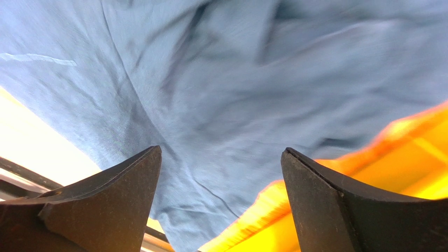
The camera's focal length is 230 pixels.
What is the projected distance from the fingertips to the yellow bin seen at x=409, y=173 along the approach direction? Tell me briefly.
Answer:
Something like 1.1 cm.
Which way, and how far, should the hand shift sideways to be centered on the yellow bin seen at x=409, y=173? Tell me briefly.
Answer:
From here, 16.7 cm to the right.
